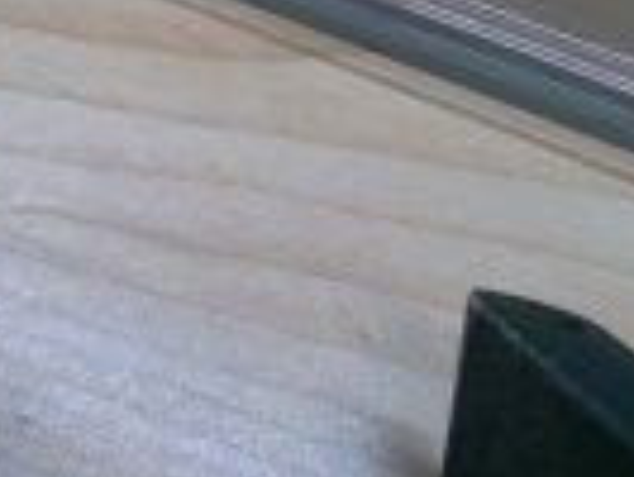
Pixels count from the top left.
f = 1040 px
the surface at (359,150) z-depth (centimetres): 13
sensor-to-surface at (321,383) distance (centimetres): 11
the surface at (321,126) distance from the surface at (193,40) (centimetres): 2
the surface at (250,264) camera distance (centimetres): 12
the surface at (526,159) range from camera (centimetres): 14
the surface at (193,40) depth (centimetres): 14
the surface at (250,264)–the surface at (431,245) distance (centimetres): 2
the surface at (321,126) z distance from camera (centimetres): 14
